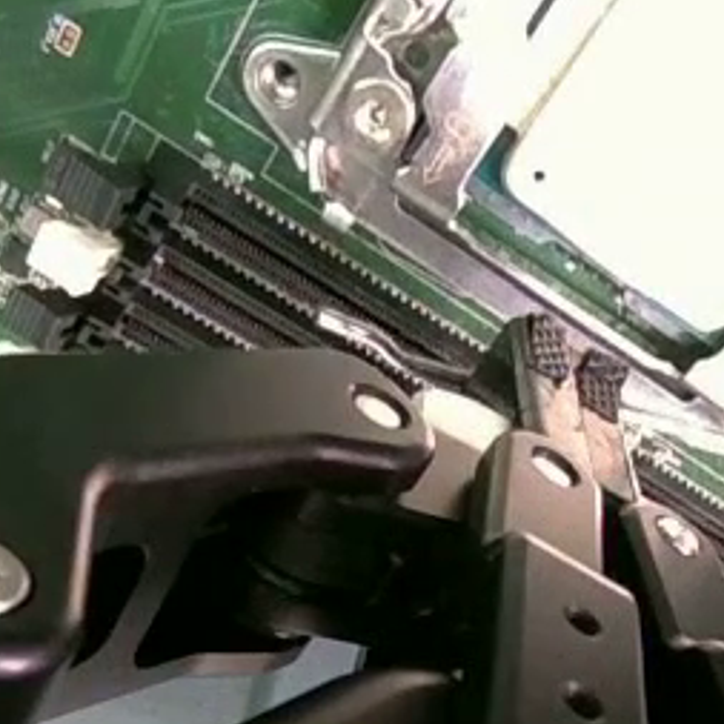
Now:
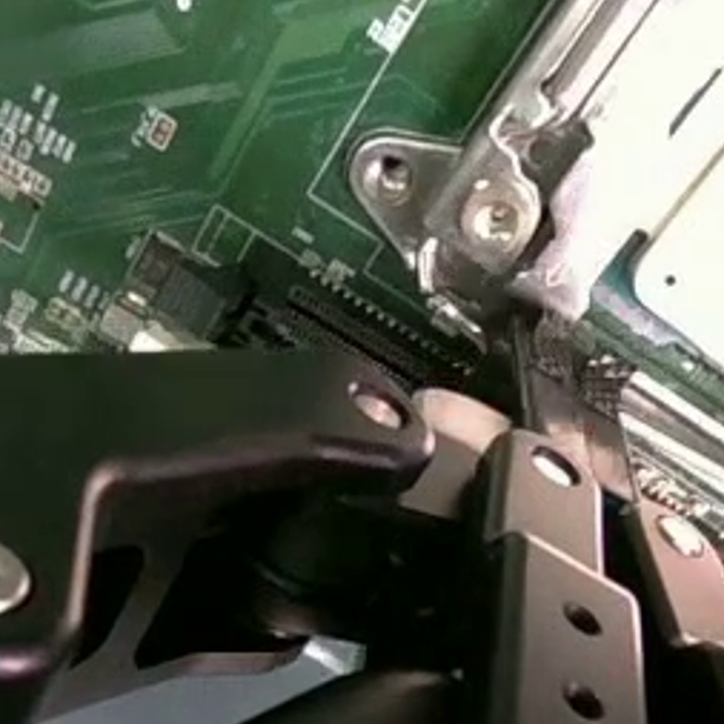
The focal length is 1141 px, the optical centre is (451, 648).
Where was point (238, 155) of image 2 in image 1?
[141, 61]
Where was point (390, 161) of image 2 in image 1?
[281, 68]
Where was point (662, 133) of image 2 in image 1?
[521, 32]
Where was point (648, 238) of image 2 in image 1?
[516, 135]
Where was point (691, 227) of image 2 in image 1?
[554, 121]
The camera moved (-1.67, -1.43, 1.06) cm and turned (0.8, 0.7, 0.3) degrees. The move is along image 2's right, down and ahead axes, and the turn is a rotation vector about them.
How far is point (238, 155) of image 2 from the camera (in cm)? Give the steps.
Same point in image 1: (141, 61)
Lens distortion: too large to triangulate
Depth ≈ 13.4 cm
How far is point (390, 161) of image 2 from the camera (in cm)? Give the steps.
Same point in image 1: (281, 68)
Lens distortion: small
Without the rotation = (281, 68) rotated by (-0.8, -0.7, -0.3) degrees = (265, 88)
Disparity in x = 265 - 390 = -125 px
Pixels from centre = 265 - 451 = -186 px
Depth = (focal length * move right - pixels from centre * move ahead) / disparity = (1141 * (-1.67) - (-186) * 1.06) / (-125) = (-1905.47 - (-197.16)) / (-125) = -1708.31 / (-125) = 13.7 cm
